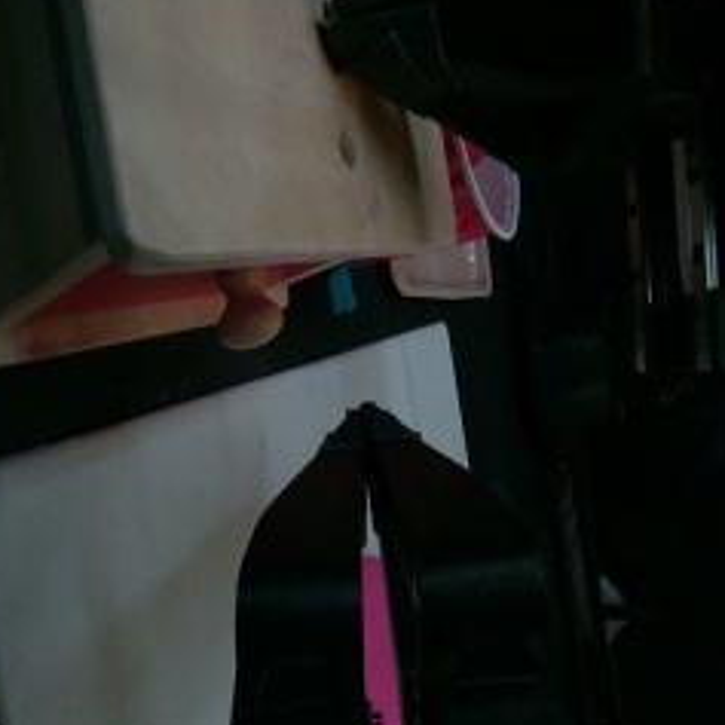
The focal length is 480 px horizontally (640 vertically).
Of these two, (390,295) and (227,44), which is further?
(390,295)

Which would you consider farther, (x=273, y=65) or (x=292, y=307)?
(x=292, y=307)

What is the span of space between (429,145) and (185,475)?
12.2cm

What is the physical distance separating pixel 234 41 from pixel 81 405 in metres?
0.100

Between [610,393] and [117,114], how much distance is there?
1.612ft

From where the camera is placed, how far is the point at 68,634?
5.31 inches

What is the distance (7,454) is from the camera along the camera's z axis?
129 mm

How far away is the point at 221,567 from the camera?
179 mm

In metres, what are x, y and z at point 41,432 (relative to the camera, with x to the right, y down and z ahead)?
(-0.094, 0.015, 0.137)

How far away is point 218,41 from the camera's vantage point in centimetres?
9.0

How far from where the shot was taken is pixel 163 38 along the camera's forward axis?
8.1cm

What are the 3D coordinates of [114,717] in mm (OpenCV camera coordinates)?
(-75, 81, 142)

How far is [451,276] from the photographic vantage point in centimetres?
37.7

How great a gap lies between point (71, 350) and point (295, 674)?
0.114 metres

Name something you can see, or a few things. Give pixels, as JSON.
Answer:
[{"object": "drawer knob", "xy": [252, 316]}]

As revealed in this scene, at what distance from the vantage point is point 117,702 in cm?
14.4

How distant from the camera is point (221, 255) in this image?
0.285ft
